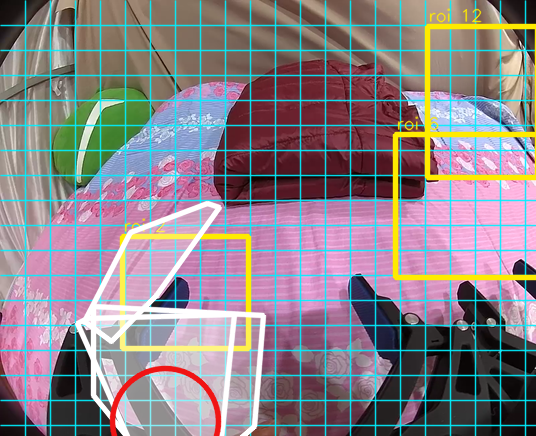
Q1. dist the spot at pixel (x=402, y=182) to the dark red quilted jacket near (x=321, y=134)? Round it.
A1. 4 inches

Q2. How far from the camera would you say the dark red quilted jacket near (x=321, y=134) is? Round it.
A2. 6 inches

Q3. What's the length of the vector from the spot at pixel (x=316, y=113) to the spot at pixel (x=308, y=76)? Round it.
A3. 4 inches

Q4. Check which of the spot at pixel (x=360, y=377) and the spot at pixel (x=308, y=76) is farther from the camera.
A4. the spot at pixel (x=308, y=76)

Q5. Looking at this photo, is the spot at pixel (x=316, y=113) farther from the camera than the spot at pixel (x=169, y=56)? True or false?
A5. false

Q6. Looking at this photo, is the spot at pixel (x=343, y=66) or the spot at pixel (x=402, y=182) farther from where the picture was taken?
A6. the spot at pixel (x=343, y=66)

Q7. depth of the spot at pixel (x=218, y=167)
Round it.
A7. 7 inches

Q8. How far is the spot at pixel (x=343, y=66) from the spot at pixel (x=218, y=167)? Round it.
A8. 11 inches

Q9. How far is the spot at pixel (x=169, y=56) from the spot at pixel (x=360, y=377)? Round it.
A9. 28 inches

